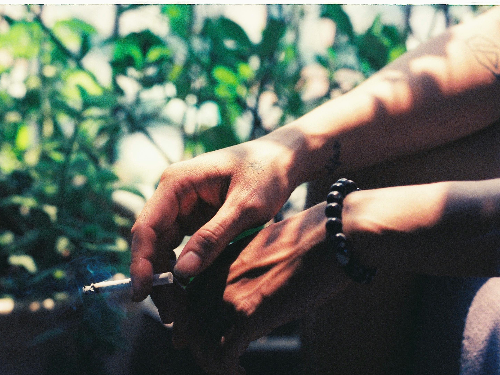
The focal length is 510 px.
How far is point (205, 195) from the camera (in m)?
0.43
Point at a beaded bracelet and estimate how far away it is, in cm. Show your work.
Pixel: (338, 233)
Opposite edges: (333, 184), (355, 281)
Size in pixels = sqrt((355 - 333)**2 + (281 - 184)**2) = 99 px
True size ~ 7.3 cm
Depth = focal length * true size / size in pixels = 510 * 7.3 / 99 = 37.6 cm
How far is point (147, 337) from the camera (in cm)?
59.3
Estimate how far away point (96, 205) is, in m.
0.61
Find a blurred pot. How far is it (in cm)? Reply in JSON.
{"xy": [1, 354], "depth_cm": 51.7}
